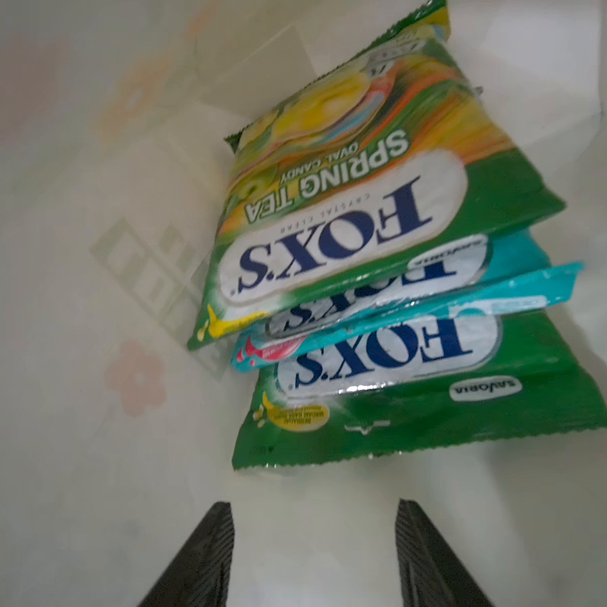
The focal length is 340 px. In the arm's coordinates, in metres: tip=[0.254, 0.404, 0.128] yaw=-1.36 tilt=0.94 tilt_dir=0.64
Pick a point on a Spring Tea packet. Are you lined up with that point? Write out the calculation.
Spring Tea packet: at (369, 210)
Where the gripper would land, going straight down: (315, 519)
Gap right in the image ≈ 0.020 m
Gap up in the image ≈ 0.098 m
Image right, in the arm's axes = (cos(yaw), sin(yaw)) = (cos(-1.36), sin(-1.36)) = (0.209, -0.978)
Image up, in the arm's axes = (-sin(yaw), cos(yaw)) = (0.978, 0.209)
Move = gap right * image right + gap up * image up = 0.020 * (0.209, -0.978) + 0.098 * (0.978, 0.209) = (0.100, 0.001) m
Target = tip + move = (0.254, 0.404) + (0.100, 0.001) = (0.354, 0.405) m
Length of the move = sqrt(0.100^2 + 0.001^2) = 0.100 m
Lined up (within 0.02 m)? 0.100 >= 0.02, so no
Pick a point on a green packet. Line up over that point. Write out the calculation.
Green packet: at (417, 425)
Where the gripper would land, going straight down: (315, 519)
Gap right in the image ≈ 0.022 m
Gap up in the image ≈ 0.026 m
Image right, in the arm's axes = (cos(yaw), sin(yaw)) = (cos(-1.36), sin(-1.36)) = (0.209, -0.978)
Image up, in the arm's axes = (-sin(yaw), cos(yaw)) = (0.978, 0.209)
Move = gap right * image right + gap up * image up = 0.022 * (0.209, -0.978) + 0.026 * (0.978, 0.209) = (0.030, -0.016) m
Target = tip + move = (0.254, 0.404) + (0.030, -0.016) = (0.284, 0.388) m
Length of the move = sqrt(0.030^2 + (-0.016)^2) = 0.034 m
Lined up before the move (within 0.02 m)? 0.034 >= 0.02, so no
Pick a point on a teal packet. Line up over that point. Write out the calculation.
Teal packet: at (501, 289)
Where the gripper would land, going straight down: (315, 519)
Gap right in the image ≈ 0.058 m
Gap up in the image ≈ 0.066 m
Image right, in the arm's axes = (cos(yaw), sin(yaw)) = (cos(-1.36), sin(-1.36)) = (0.209, -0.978)
Image up, in the arm's axes = (-sin(yaw), cos(yaw)) = (0.978, 0.209)
Move = gap right * image right + gap up * image up = 0.058 * (0.209, -0.978) + 0.066 * (0.978, 0.209) = (0.077, -0.043) m
Target = tip + move = (0.254, 0.404) + (0.077, -0.043) = (0.331, 0.361) m
Length of the move = sqrt(0.077^2 + (-0.043)^2) = 0.088 m
Lined up before the move (within 0.02 m)? 0.088 >= 0.02, so no
